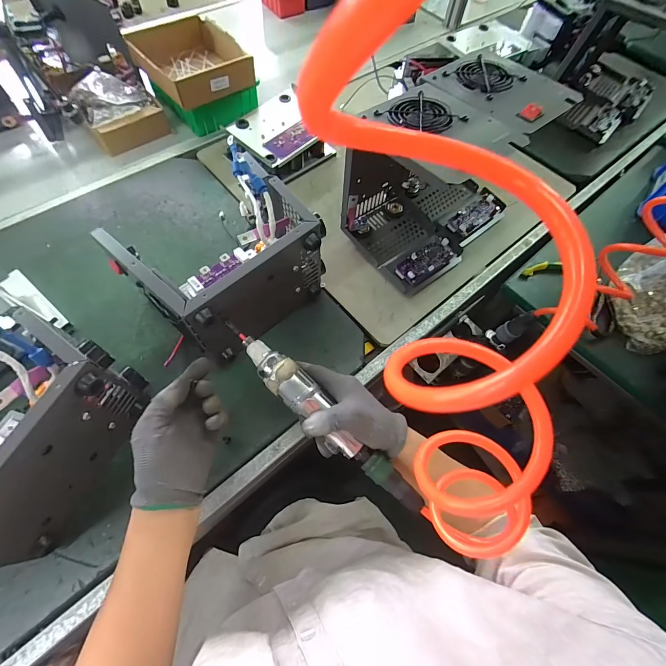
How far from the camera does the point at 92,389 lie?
0.345 metres

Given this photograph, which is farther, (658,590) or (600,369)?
(658,590)

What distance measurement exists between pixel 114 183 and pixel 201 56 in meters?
0.354

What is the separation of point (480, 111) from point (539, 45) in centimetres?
67.3

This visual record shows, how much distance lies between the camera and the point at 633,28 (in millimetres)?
704

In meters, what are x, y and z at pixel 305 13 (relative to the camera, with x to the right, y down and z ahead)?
(-0.080, -0.932, 0.983)

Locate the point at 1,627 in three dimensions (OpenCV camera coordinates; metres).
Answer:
(-0.359, 0.319, 0.365)

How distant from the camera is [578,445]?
904 mm

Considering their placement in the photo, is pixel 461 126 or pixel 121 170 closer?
pixel 461 126

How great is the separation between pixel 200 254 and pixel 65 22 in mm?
674

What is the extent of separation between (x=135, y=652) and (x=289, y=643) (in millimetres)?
130

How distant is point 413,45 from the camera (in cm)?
96.4

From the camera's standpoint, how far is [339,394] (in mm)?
378

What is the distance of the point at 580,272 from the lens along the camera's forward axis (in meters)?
0.100

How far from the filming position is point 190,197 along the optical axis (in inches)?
25.59

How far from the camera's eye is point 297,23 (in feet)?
3.225

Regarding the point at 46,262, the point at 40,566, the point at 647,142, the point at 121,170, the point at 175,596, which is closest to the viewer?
the point at 175,596

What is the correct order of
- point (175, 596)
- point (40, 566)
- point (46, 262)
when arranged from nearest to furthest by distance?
point (175, 596), point (40, 566), point (46, 262)

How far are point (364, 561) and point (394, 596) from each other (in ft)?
0.265

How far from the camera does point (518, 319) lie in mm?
504

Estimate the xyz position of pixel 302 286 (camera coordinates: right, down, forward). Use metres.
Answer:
(-0.046, -0.070, 0.511)

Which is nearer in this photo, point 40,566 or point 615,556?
point 40,566

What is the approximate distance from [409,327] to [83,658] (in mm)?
517
